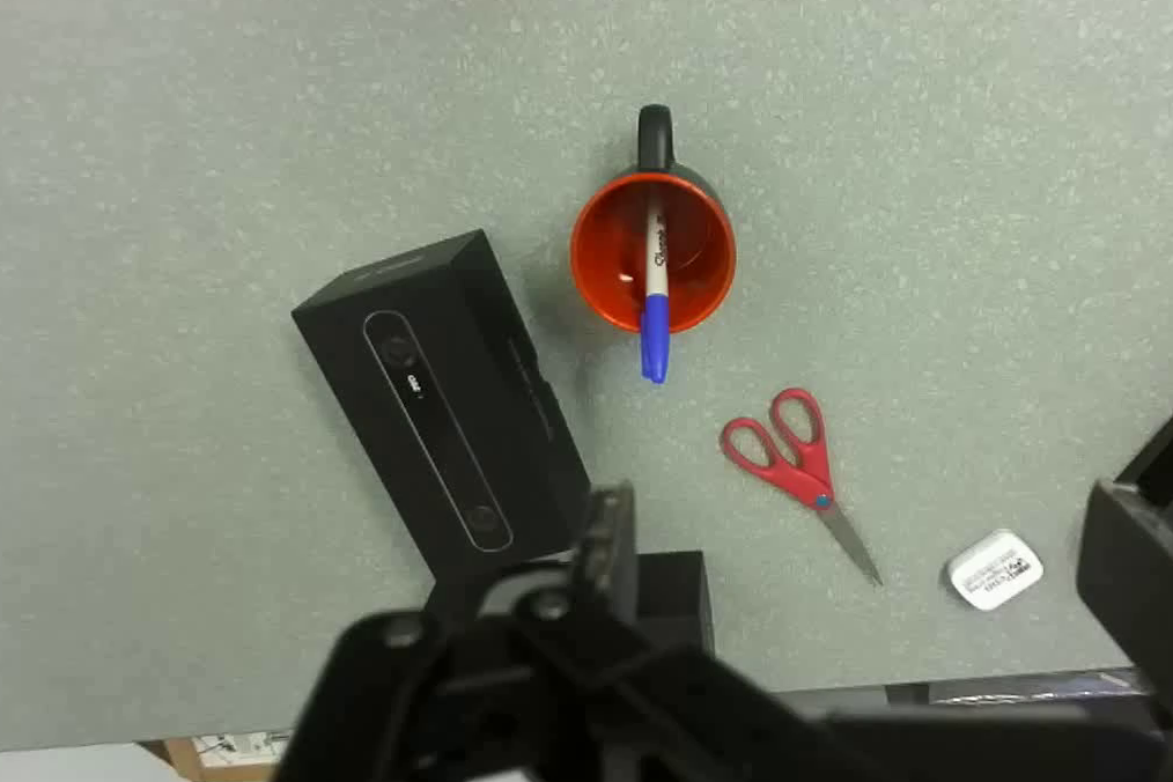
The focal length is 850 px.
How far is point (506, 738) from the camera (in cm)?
11.5
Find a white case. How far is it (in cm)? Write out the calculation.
Position in the image: (993, 569)
Edges: (955, 594), (1031, 547)
Size in the image = √((1031 − 955)² + (594 − 547)²) = 89 px
True size ≈ 6.4 cm
Depth = focal length × true size ÷ size in the image = 850 × 6.4 ÷ 89 = 61.1 cm
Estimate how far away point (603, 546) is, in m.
0.134
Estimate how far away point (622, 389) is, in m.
0.581
